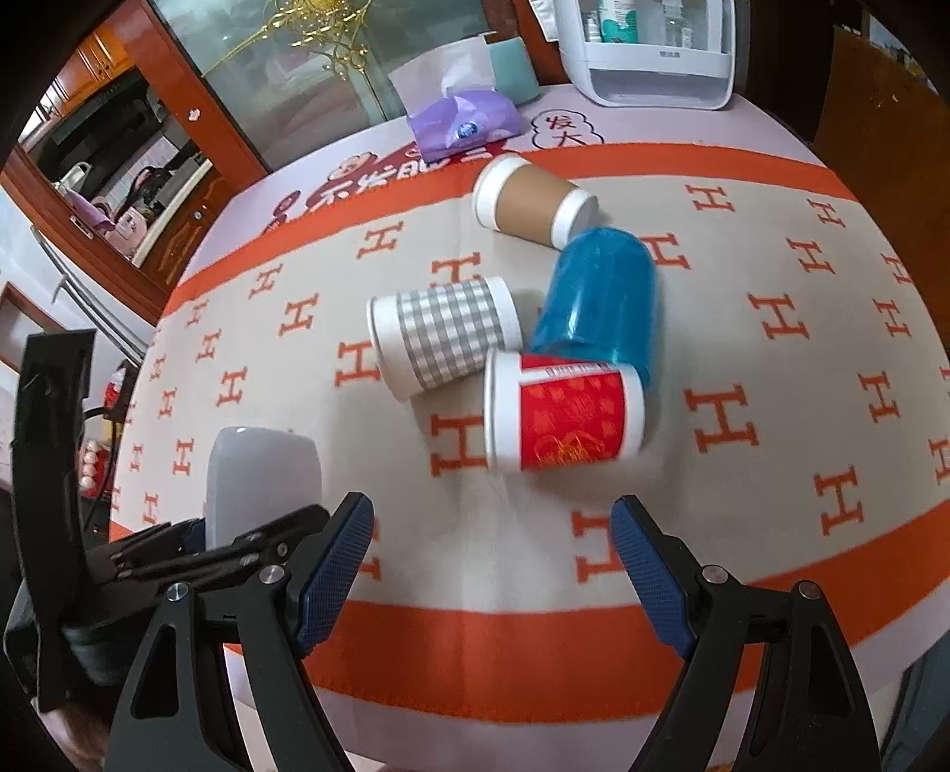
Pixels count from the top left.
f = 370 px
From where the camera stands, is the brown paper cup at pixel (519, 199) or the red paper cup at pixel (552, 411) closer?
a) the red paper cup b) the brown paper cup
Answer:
a
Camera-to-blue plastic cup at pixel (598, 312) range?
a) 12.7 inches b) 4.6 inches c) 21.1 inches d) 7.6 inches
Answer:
d
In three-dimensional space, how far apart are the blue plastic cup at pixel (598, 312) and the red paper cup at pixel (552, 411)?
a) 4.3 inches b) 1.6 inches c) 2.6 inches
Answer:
c
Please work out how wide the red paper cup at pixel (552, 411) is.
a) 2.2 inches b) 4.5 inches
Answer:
a
